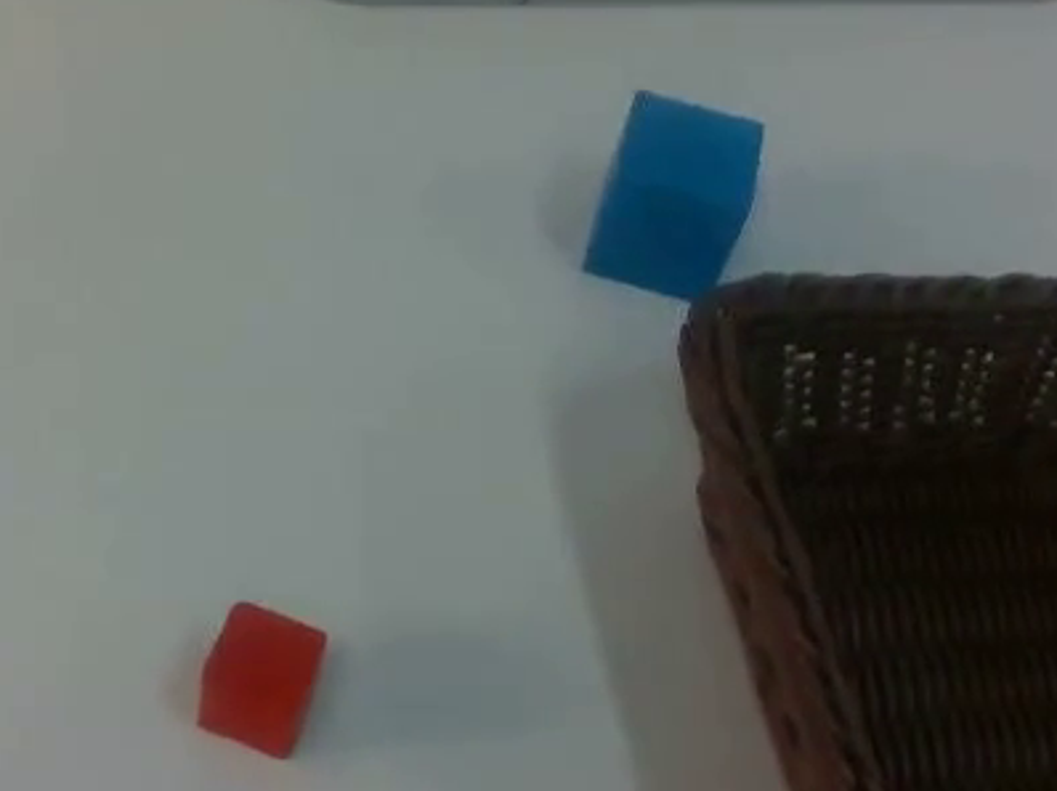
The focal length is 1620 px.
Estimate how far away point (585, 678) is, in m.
0.500
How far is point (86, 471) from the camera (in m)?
0.520
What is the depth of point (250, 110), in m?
0.635
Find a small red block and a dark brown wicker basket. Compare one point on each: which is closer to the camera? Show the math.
Small red block: pixel (264, 675), depth ≈ 44.8 cm
Dark brown wicker basket: pixel (991, 675), depth ≈ 50.9 cm
Depths: 44.8 < 50.9
Answer: small red block
